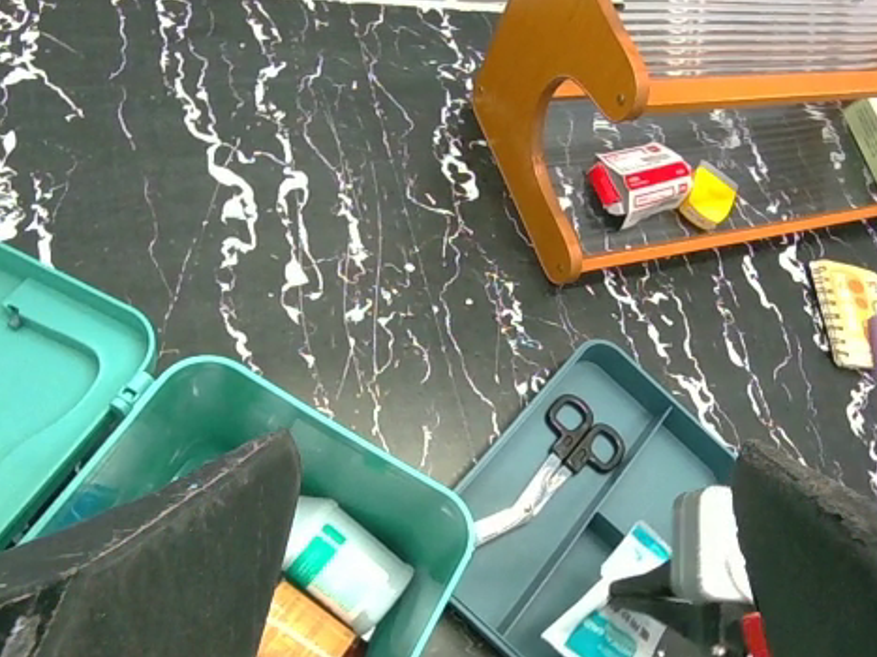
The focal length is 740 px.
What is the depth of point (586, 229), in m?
0.599
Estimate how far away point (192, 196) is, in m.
0.488
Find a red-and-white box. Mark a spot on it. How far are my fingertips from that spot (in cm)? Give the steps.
Where the fingertips would meet: at (510, 455), depth ≈ 14.9 cm
Red-and-white box: at (639, 183), depth ≈ 59.0 cm
Ahead = object depth − fingertip depth = 59.0 − 14.9 = 44.1 cm
Right of the fingertips ≈ 9.8 cm
Down from the fingertips ≈ -16.2 cm
Straight-line distance = √(ahead² + right² + down²) = √(44.1² + 9.8² + (-16.2)²) = 48.0 cm
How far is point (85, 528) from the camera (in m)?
0.097
